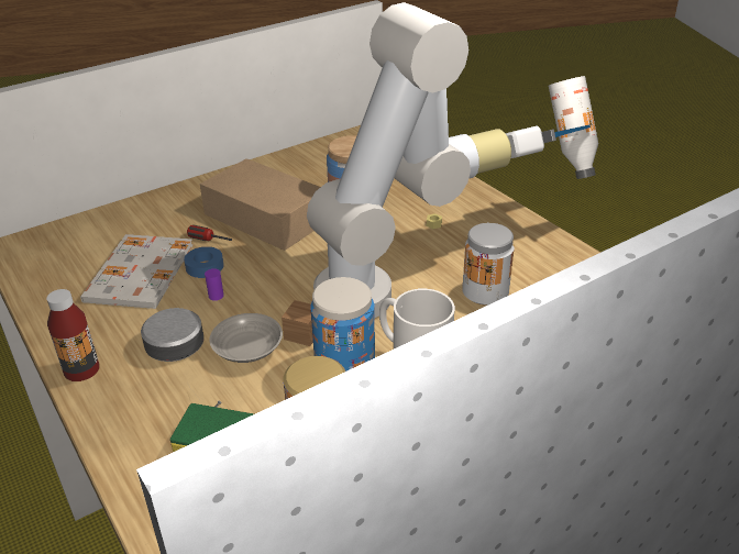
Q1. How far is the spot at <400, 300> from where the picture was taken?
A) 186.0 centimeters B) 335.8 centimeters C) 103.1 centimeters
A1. C)

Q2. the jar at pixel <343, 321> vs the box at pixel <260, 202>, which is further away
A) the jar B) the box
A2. B)

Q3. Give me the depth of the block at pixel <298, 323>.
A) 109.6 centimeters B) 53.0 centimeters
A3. A)

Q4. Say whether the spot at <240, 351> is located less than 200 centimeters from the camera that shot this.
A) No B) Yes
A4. B)

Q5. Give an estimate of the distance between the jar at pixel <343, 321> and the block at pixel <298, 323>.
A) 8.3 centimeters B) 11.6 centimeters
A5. B)

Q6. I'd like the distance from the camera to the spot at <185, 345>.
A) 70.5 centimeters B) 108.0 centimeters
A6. B)

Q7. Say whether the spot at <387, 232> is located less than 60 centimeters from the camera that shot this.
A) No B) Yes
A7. A)

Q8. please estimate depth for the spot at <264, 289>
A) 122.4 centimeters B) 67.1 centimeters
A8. A)

